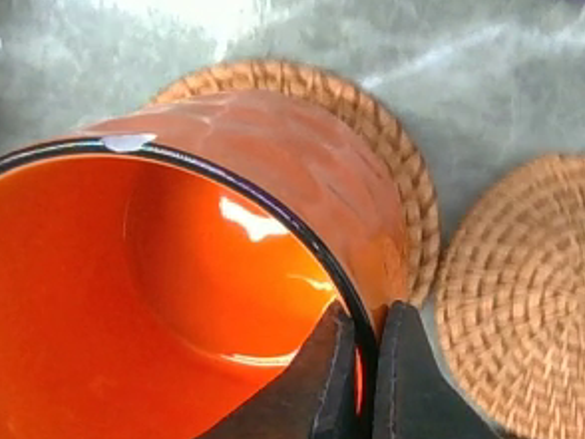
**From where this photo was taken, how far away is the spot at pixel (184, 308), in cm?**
Maybe 20.9 centimetres.

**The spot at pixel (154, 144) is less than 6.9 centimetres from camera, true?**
nope

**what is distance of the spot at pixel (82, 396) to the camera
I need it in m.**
Looks like 0.181 metres.

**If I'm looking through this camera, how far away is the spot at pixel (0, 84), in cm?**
About 25.6 centimetres.

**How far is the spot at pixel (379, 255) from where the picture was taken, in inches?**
The depth is 6.0 inches.

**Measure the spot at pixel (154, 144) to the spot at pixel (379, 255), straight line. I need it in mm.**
They're about 49 millimetres apart.

